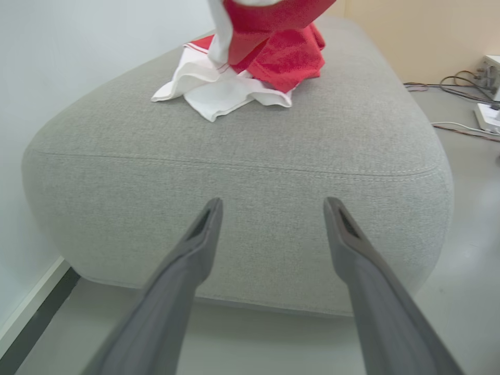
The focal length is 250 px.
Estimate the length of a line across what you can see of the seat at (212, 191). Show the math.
Actual size ≈ 50.7 cm
Endpoints: (39, 227), (441, 145)
Size in pixels = √((441 − 39)² + (227 − 145)²) = 410 px
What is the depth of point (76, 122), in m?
0.309
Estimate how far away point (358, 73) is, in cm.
37.2
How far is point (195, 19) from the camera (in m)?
0.905
